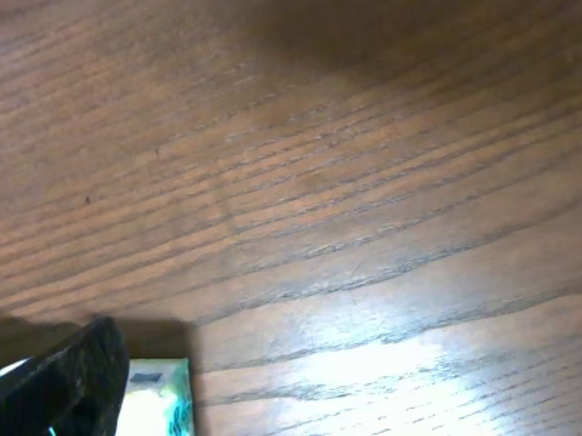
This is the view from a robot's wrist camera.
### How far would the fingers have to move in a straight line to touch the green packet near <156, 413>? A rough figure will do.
roughly 12cm

